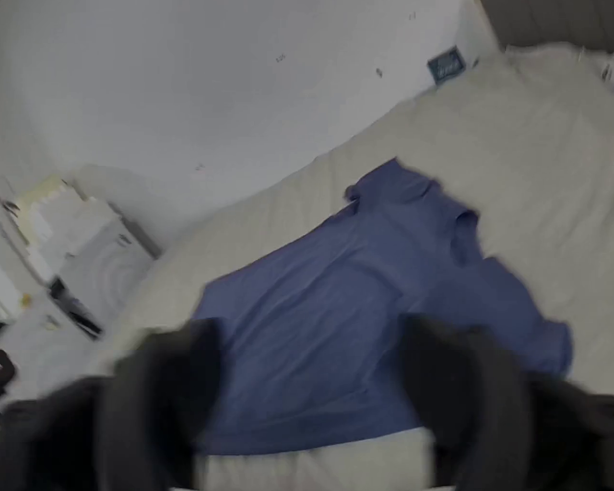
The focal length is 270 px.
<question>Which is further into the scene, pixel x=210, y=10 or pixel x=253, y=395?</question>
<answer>Pixel x=210, y=10</answer>
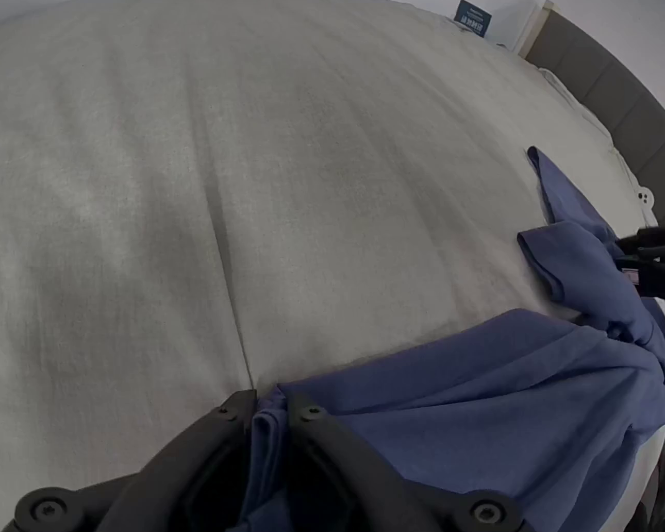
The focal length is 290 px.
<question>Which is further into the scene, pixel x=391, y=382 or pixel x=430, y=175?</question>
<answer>Pixel x=430, y=175</answer>
